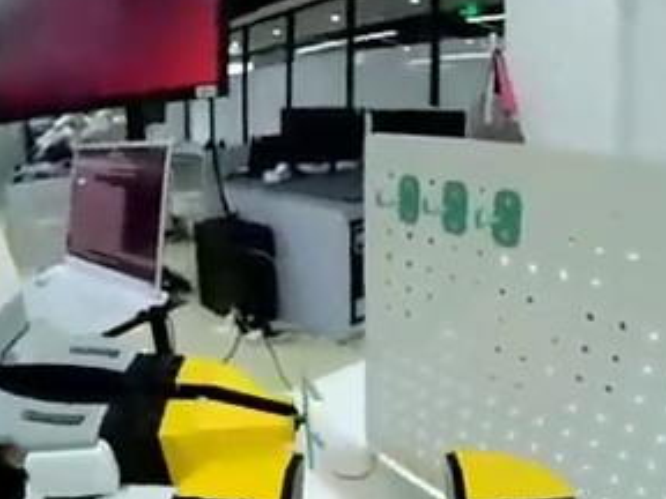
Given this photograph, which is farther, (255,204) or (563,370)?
(255,204)

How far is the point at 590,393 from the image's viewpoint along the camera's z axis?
1.039 feet

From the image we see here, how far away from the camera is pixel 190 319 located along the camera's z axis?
112.11 inches

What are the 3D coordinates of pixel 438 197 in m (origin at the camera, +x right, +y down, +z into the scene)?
(0.088, -0.044, 0.404)

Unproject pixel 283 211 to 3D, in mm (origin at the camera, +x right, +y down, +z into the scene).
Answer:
(-264, -200, 2576)

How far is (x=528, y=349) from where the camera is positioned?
35.8 cm

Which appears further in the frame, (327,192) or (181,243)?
(181,243)

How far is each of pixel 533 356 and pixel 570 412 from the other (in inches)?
2.16

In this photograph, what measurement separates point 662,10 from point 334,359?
2.54m

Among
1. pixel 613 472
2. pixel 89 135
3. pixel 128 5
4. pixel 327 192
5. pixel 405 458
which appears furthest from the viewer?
pixel 89 135

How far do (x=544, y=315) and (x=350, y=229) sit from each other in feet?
6.41

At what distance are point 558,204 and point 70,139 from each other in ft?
14.98

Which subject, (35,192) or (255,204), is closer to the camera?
(255,204)

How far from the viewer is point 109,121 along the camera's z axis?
4.06 meters

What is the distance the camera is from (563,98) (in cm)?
230.2

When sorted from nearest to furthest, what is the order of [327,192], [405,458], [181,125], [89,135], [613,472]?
[613,472]
[405,458]
[327,192]
[89,135]
[181,125]

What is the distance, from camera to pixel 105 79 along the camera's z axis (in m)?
0.62

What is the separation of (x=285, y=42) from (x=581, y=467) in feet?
17.80

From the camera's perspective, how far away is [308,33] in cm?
493.1

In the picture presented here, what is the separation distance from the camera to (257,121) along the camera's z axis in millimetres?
5572

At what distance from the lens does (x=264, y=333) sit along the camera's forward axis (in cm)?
265.3

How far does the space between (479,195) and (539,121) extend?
239.6 cm

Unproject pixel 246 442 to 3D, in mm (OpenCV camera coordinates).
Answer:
(-31, 66, 158)
